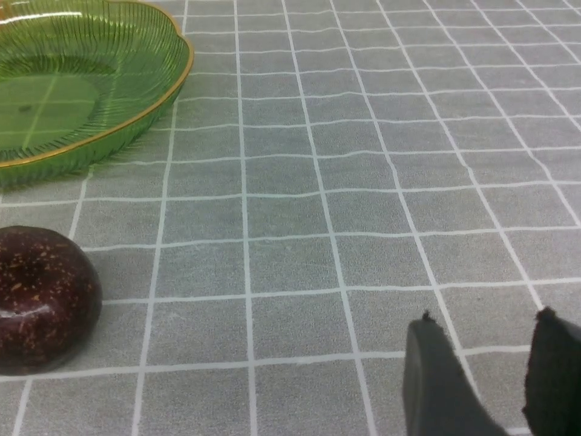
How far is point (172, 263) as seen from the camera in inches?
11.85

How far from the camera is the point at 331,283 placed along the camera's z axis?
294 mm

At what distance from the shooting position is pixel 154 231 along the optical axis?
1.046ft

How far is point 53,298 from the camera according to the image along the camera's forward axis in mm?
228

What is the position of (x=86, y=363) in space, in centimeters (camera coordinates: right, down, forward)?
(-9.5, 6.8, 25.3)

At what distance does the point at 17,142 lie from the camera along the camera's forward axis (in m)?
0.374

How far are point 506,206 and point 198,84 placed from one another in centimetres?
25.2

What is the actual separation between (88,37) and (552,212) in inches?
15.09

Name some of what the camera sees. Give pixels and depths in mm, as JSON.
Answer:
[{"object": "maroon fruit", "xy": [16, 300], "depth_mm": 220}]

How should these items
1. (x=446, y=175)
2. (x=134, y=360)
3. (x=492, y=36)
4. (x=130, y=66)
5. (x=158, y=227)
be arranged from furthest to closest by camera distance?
(x=492, y=36) → (x=130, y=66) → (x=446, y=175) → (x=158, y=227) → (x=134, y=360)

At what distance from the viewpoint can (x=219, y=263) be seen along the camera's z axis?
0.989ft

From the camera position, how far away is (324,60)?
0.480m

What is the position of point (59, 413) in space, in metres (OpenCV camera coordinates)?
(-0.100, 0.085, 0.234)

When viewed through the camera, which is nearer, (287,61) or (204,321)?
(204,321)

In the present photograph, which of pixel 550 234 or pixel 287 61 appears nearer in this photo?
pixel 550 234

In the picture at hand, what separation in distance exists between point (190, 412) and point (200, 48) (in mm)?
352

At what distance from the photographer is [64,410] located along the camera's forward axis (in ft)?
0.771

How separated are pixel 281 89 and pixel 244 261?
190 mm
